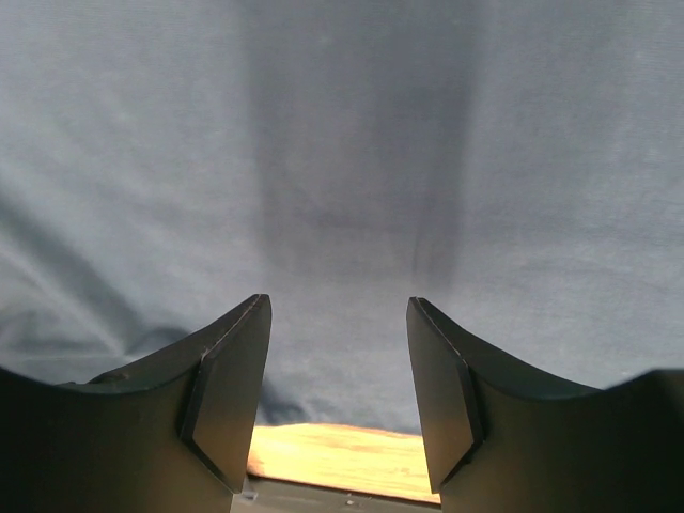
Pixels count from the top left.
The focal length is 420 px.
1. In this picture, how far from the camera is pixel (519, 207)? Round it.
0.14 metres.
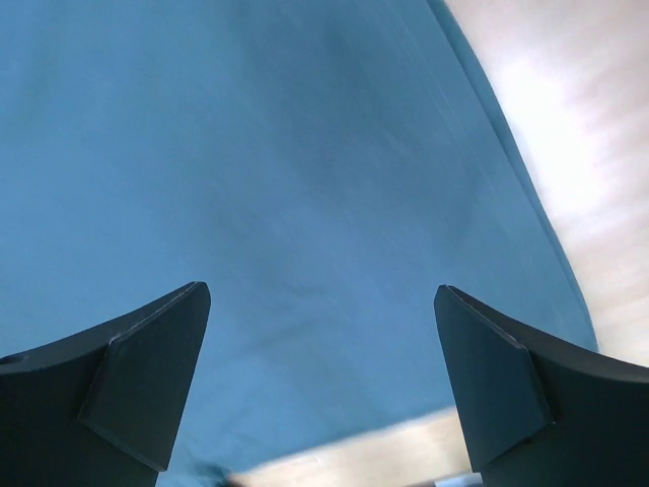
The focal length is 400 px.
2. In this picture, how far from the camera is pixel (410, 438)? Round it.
0.35 metres.
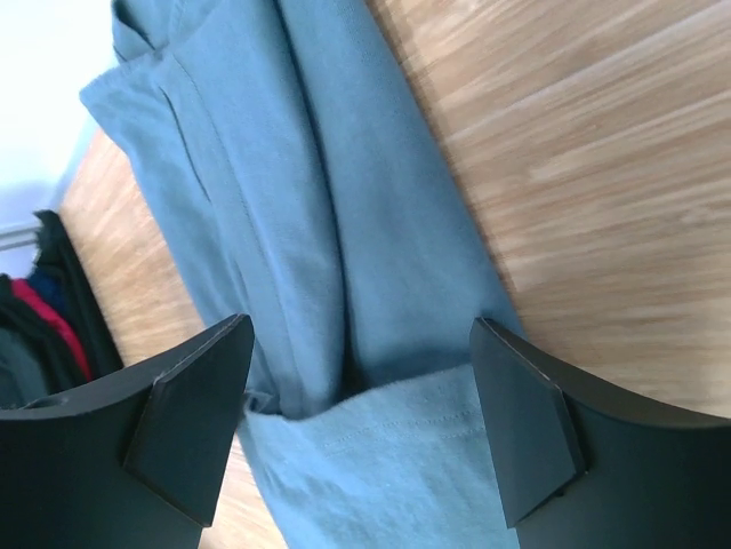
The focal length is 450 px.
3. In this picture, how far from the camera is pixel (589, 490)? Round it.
0.07 metres.
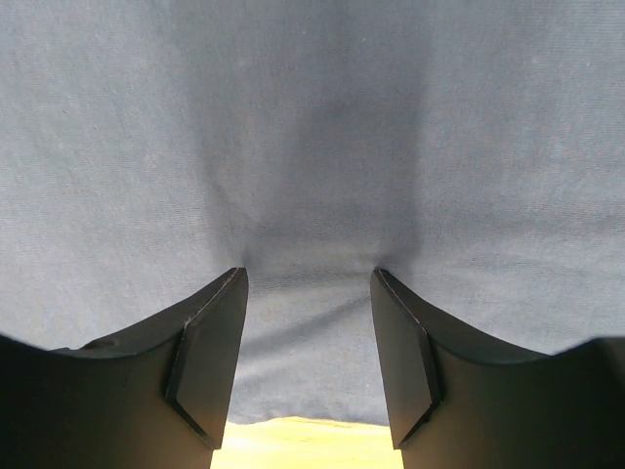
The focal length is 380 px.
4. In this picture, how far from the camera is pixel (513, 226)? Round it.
0.13 metres.
